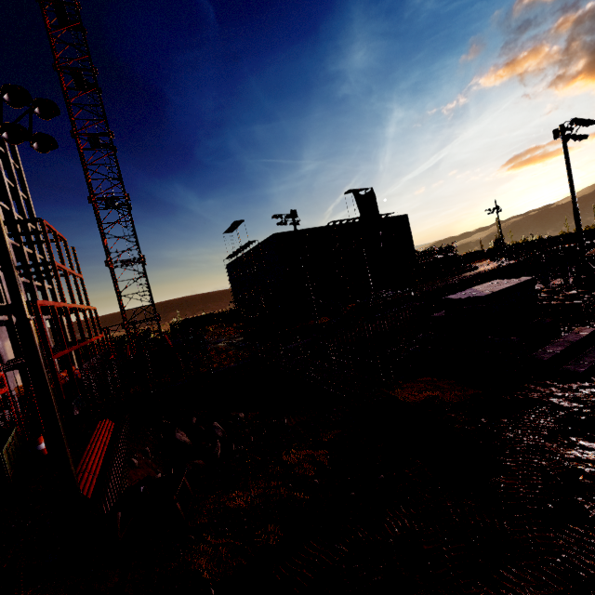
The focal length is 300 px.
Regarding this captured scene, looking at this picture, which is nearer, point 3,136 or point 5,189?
point 3,136

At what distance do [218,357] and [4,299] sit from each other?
18936 millimetres

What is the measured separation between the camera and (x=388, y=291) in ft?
110

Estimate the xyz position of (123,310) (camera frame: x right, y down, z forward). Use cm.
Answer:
(-1489, 115, 2541)

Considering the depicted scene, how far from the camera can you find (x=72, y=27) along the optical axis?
2480 cm

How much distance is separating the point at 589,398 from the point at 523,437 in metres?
2.94

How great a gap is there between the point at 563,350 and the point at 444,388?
4236mm

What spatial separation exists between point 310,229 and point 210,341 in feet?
65.7

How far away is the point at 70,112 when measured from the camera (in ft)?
73.8

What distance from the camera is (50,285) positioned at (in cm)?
3953

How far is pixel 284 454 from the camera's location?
31.0ft

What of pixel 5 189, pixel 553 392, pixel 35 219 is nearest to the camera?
pixel 553 392

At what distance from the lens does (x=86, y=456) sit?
10.8m

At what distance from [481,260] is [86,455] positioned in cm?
7591

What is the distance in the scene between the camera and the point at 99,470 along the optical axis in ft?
34.1

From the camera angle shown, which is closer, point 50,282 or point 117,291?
point 117,291

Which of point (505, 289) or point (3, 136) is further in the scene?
point (505, 289)

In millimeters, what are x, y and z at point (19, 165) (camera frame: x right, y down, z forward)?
(-36385, -17312, 38875)

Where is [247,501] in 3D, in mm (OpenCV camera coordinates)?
(-1280, 5252, 7656)

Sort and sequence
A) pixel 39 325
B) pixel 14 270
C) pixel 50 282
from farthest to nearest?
pixel 50 282, pixel 39 325, pixel 14 270

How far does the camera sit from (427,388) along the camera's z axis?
11.3m

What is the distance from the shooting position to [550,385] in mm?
9836

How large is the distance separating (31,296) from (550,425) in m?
43.7
